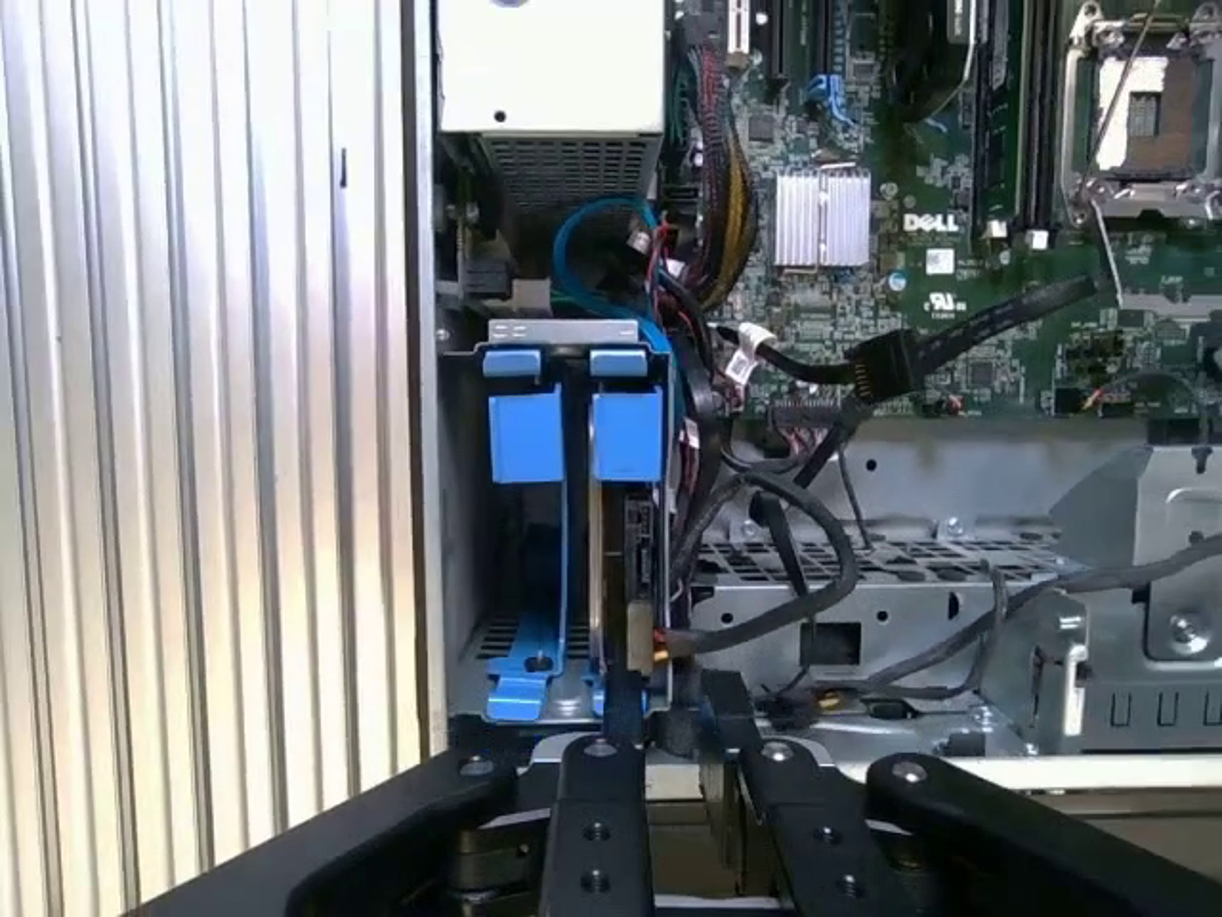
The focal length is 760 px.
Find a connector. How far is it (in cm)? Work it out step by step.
Position in the image: (884, 363)
Edge pixels: (854, 378), (918, 356)
Span in the image = √((918 - 854)² + (378 - 356)²) = 68 px
Actual span ≈ 1.5 cm
Depth = focal length · actual span / span in the image = 760 · 1.5 / 68 = 16.8 cm
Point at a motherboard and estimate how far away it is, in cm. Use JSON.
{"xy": [978, 211], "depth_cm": 34.8}
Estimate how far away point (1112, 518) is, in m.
0.303
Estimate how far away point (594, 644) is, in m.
0.240
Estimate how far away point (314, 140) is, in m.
0.363
